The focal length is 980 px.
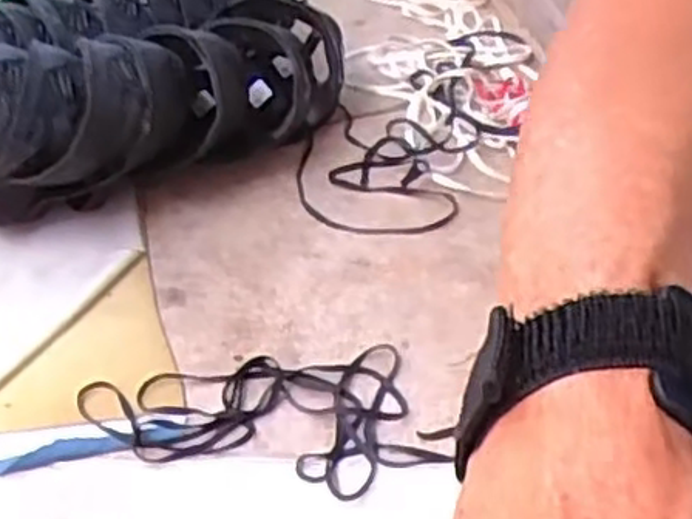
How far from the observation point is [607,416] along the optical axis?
19.2cm

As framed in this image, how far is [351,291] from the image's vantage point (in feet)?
3.300

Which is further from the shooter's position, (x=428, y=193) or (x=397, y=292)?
(x=428, y=193)

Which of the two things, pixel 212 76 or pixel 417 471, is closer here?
pixel 417 471

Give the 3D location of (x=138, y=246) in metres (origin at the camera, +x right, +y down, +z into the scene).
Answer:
(-0.223, -0.014, 1.042)

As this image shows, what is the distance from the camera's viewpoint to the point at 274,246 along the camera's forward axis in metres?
1.062

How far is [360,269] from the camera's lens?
103.0 cm

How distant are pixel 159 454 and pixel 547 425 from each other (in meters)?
0.690

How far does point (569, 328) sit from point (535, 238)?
1.50 inches

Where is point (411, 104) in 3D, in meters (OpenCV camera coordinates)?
(0.082, -0.195, 1.249)

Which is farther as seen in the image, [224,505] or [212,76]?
[212,76]

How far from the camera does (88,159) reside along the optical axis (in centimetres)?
99.4

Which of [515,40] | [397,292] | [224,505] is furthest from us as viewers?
[515,40]

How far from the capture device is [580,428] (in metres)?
0.193

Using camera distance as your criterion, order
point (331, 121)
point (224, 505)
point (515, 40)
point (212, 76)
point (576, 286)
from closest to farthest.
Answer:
point (576, 286) < point (224, 505) < point (212, 76) < point (331, 121) < point (515, 40)

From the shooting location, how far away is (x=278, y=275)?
1021 millimetres

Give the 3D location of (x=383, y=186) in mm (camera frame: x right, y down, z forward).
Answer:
(43, -84, 1140)

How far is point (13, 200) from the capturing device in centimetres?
102.8

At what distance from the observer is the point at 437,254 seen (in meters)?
1.042

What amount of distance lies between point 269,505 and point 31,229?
0.447 metres

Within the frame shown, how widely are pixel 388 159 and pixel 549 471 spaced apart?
0.991 meters

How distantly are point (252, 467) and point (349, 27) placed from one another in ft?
2.657

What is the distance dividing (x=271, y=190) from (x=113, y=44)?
0.245 metres
